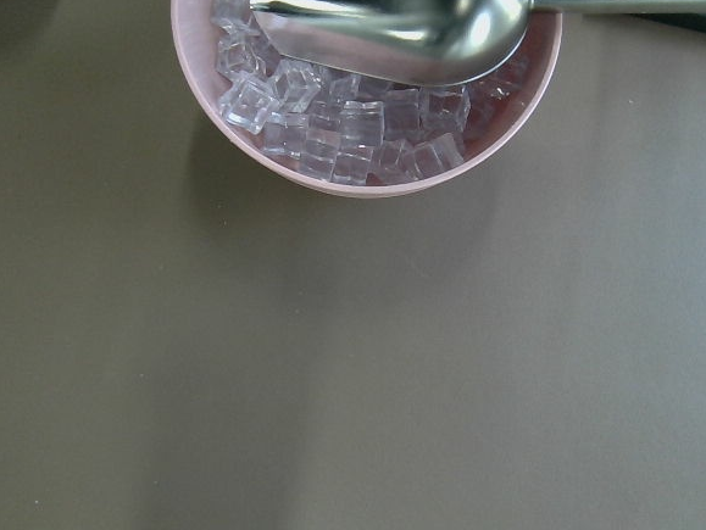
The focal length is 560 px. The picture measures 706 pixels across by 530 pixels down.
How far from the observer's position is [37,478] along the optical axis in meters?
0.345

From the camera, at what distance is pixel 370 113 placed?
1.047 ft

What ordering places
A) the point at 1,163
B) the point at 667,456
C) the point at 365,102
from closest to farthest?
the point at 365,102 < the point at 667,456 < the point at 1,163

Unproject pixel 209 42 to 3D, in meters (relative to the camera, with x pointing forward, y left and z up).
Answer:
(0.320, 0.081, 0.126)

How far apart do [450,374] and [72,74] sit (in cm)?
31.9

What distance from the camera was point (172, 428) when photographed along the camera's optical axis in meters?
0.350

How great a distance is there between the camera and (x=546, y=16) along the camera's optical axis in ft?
0.954

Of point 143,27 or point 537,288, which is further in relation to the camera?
point 143,27

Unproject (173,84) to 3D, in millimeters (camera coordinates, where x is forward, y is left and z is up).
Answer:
(382, 120, 121)

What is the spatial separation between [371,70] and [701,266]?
0.253m

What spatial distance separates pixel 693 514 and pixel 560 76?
297 millimetres

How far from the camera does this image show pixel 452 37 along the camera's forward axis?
0.925 ft

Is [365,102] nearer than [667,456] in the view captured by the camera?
Yes

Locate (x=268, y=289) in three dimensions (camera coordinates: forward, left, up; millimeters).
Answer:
(363, 54, -16)

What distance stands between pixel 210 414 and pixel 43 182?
7.34 inches

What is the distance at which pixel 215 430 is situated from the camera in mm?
350

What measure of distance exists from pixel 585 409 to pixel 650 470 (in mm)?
54

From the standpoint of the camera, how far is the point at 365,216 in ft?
1.214

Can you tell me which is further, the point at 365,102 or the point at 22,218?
the point at 22,218

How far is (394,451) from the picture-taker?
13.72 inches

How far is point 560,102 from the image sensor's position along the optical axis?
382 mm

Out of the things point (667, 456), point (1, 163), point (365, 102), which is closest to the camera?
point (365, 102)

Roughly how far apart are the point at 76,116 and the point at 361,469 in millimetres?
295
